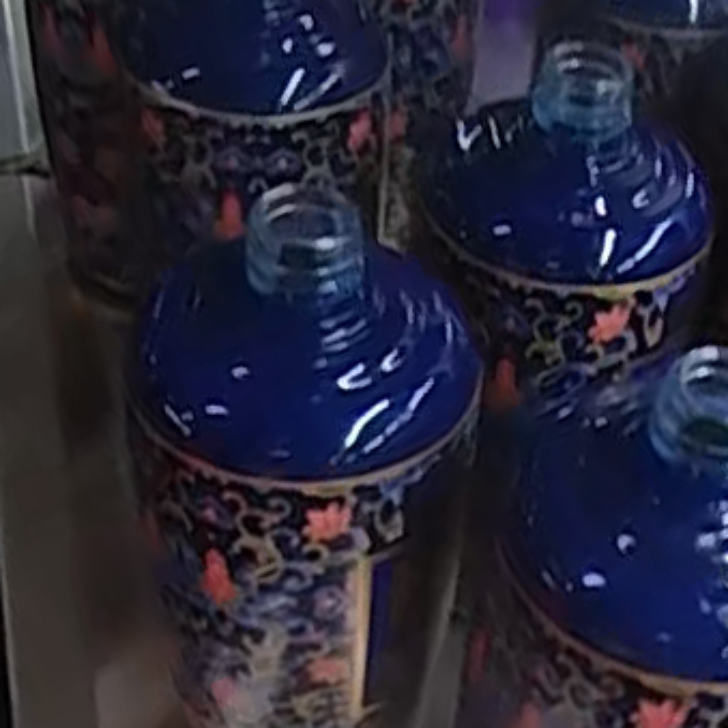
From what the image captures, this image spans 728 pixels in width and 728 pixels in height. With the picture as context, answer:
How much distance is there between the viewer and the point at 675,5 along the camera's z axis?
1.486 ft

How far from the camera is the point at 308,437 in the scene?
0.973 feet

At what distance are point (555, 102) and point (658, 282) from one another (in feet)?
0.180

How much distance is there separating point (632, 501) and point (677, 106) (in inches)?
8.67

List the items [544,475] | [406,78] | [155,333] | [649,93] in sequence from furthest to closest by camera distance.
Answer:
[406,78], [649,93], [155,333], [544,475]

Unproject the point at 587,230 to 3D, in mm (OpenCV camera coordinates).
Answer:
(60, -35, 351)

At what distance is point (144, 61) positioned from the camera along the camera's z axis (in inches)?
16.53

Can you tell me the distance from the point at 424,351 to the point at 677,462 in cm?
7.0

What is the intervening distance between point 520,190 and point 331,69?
81 millimetres

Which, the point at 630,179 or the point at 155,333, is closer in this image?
the point at 155,333

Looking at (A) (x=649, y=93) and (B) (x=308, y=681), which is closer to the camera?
(B) (x=308, y=681)

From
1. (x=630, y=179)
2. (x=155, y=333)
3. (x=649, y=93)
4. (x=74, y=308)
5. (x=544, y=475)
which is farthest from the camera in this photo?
(x=74, y=308)

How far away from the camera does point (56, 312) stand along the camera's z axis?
1.932 feet

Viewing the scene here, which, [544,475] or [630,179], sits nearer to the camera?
[544,475]

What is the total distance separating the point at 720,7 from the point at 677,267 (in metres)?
0.149

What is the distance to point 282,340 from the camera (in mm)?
294

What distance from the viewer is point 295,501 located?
28.5 centimetres

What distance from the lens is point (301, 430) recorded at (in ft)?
0.973

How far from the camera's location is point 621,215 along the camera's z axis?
13.81 inches

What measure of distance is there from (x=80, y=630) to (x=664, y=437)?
374mm

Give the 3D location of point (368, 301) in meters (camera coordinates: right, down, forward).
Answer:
(0.001, -0.014, 0.293)

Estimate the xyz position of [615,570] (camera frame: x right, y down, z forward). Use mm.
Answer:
(53, 43, 271)

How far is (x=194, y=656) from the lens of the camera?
333 millimetres
